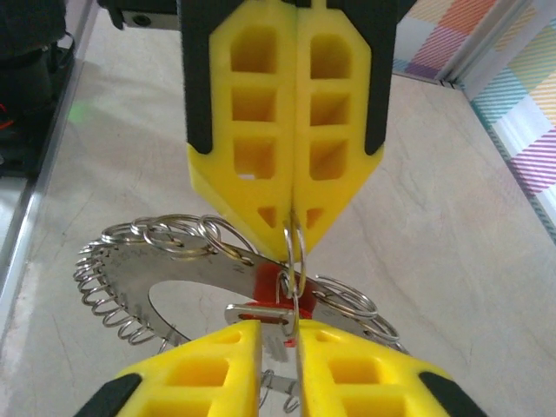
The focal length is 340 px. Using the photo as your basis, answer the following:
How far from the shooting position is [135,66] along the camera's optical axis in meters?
0.462

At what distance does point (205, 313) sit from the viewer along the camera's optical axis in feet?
1.031

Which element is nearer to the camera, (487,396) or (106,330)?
(106,330)

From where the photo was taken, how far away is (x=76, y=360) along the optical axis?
0.264 meters

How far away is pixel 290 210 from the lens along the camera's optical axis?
0.287 feet

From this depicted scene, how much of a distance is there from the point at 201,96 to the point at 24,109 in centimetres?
37.2

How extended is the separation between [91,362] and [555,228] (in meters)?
0.690

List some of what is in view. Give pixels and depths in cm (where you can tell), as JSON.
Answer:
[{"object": "small split ring", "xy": [295, 255]}, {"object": "key", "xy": [248, 312], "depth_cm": 10.0}, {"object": "keyring", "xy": [131, 265]}]

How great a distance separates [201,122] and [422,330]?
1.250 feet

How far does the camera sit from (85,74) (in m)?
0.426

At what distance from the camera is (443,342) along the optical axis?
14.76 inches

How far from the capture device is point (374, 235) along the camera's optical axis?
429 millimetres

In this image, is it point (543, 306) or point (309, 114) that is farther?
point (543, 306)

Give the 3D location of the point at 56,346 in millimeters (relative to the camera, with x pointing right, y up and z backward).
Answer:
(-171, -107, -265)

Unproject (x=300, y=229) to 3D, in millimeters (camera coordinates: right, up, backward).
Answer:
(7, -5, -87)

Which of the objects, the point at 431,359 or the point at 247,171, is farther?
the point at 431,359

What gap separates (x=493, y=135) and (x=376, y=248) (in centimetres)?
46.1

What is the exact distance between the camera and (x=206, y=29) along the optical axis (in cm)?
7.3
